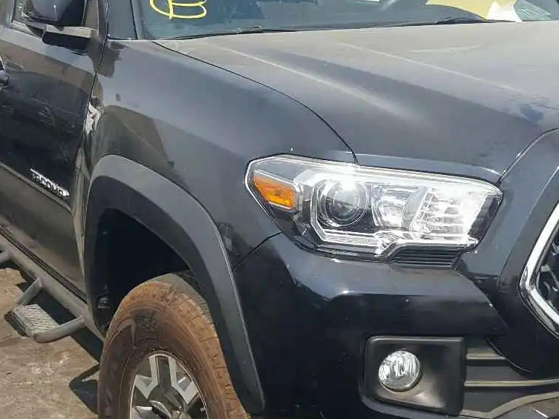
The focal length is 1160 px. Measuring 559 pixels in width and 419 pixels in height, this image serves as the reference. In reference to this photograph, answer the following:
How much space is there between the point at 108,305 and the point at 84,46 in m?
0.80

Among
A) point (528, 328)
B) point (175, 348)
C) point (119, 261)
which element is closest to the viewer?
point (528, 328)

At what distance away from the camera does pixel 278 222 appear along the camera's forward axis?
261 centimetres

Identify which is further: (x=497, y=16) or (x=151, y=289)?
(x=497, y=16)

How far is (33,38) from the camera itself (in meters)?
4.14

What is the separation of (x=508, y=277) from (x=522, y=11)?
1.95 metres

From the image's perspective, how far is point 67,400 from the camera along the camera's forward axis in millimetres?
4635

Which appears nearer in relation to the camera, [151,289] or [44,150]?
[151,289]

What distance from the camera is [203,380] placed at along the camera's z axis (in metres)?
2.84

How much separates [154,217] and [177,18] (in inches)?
33.2

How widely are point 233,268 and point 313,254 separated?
227mm

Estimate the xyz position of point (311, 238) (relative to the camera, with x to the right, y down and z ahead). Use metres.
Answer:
(0.07, 0.06, 2.57)

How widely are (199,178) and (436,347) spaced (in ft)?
2.43

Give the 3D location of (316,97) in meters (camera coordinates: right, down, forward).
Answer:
(0.09, -0.27, 2.79)

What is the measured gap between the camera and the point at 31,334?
3889mm

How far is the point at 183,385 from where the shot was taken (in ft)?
9.93

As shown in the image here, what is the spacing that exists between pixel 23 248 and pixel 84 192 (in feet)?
3.30

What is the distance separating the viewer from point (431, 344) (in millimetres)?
2482

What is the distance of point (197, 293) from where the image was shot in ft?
9.64

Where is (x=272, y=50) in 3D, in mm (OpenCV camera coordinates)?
(-18, -448, 3296)

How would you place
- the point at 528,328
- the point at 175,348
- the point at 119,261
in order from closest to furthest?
the point at 528,328 → the point at 175,348 → the point at 119,261

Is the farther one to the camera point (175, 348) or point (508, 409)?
point (175, 348)

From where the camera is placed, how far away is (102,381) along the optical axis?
337 centimetres
